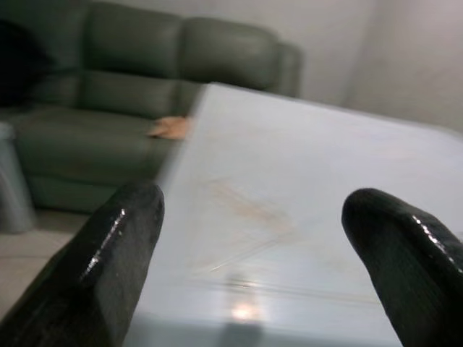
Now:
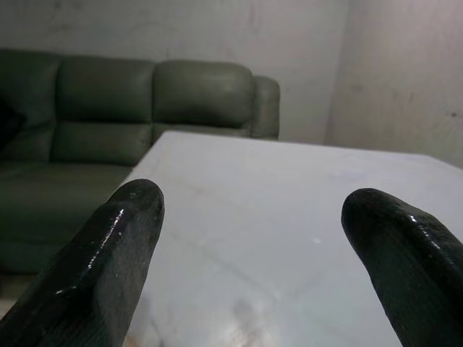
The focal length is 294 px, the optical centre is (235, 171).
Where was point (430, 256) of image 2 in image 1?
on the gripper
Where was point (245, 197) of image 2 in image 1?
[298, 142]
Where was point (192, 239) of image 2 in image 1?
[269, 164]
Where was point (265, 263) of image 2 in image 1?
[331, 185]
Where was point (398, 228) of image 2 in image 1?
on the gripper
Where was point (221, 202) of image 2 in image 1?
[280, 143]
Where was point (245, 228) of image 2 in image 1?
[307, 162]
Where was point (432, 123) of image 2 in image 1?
[450, 102]
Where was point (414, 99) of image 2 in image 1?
[436, 78]
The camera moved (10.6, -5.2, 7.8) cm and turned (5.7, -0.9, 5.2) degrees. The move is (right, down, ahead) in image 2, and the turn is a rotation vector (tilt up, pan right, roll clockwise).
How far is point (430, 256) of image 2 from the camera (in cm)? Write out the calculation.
Match in image 1: it moves with the camera, so can't triangulate
Estimated depth ≈ 6.3 cm
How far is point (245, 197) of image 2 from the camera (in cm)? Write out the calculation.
Match in image 1: (298, 142)
Lens distortion: small
Corrected for the turn = (298, 142) rotated by (-5.7, 0.9, -5.2) degrees = (301, 165)
Shift in x = 301 - 245 = 56 px
Pixels from centre = 301 - 235 = 66 px
Depth = (focal length * move right - pixels from centre * move ahead) / shift = (294 * 10.6 - 66 * 7.8) / 56 = (3116.4 - 514.8) / 56 = 2601.6 / 56 = 46.5 cm
